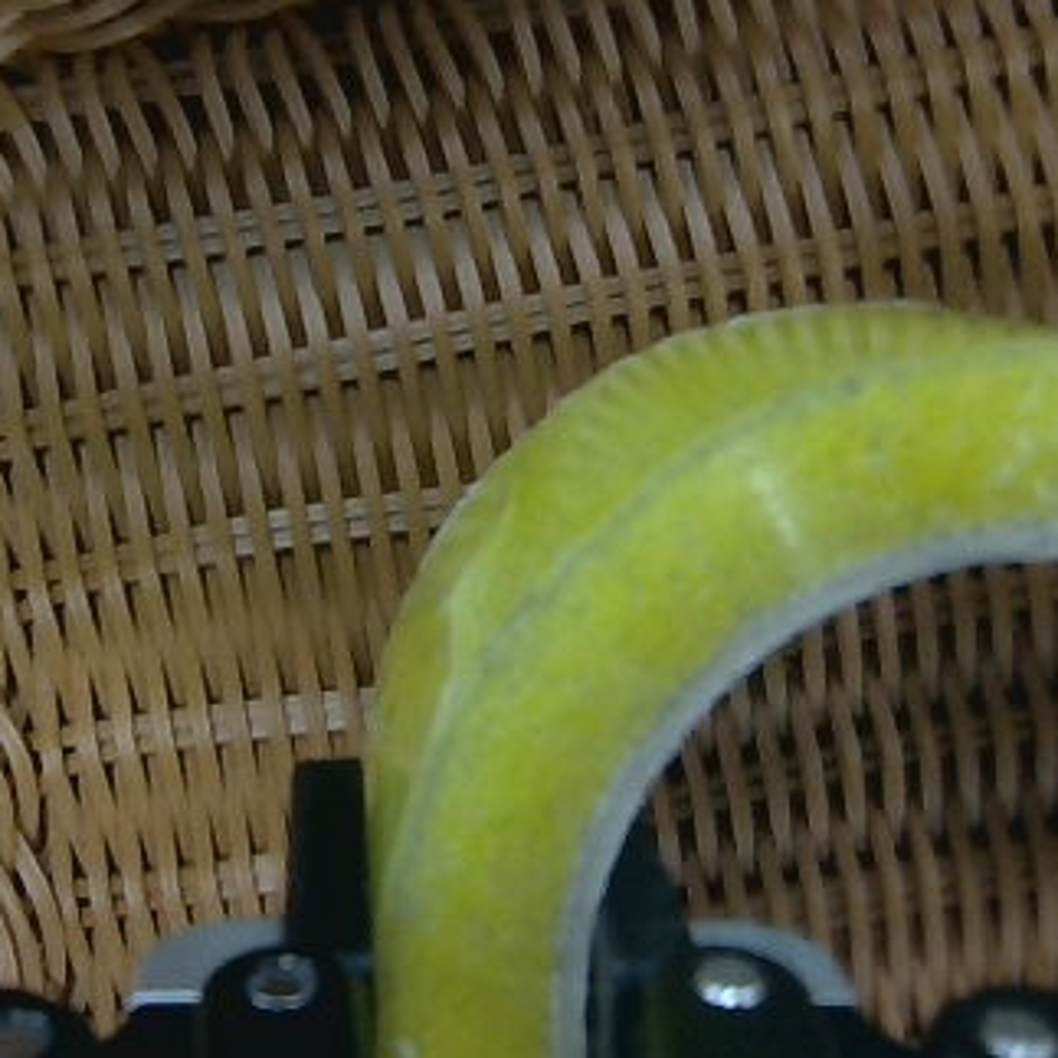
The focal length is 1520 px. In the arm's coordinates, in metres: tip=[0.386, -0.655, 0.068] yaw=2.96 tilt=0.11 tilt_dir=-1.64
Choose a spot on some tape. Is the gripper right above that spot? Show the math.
Tape: at (764, 473)
Spot straight below the gripper: (457, 861)
Gap right in the image ~ 0.026 m
Gap up in the image ~ 0.043 m
Image right, in the arm's axes = (cos(yaw), sin(yaw)) = (cos(2.96), sin(2.96)) = (-0.984, 0.181)
Image up, in the arm's axes = (-sin(yaw), cos(yaw)) = (-0.181, -0.984)
Move = gap right * image right + gap up * image up = 0.026 * (-0.984, 0.181) + 0.043 * (-0.181, -0.984) = (-0.033, -0.038) m
Goal = tip + move = (0.386, -0.655) + (-0.033, -0.038) = (0.353, -0.693) m
Distance to move = sqrt((-0.033)**2 + (-0.038)**2) = 0.050 m
Lined up (within 0.02 m)? 0.050 >= 0.02, so no
